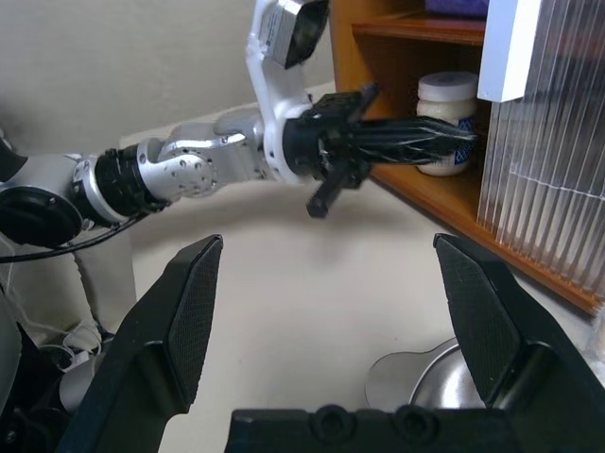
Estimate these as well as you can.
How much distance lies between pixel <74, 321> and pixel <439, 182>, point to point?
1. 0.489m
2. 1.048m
2
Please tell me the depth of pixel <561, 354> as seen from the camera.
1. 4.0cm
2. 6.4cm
2
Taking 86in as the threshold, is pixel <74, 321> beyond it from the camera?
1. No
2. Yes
1
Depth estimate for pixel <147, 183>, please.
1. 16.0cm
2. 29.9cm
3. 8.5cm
2
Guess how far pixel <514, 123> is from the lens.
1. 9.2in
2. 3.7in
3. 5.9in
1
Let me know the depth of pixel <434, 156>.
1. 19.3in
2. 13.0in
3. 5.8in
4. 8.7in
4
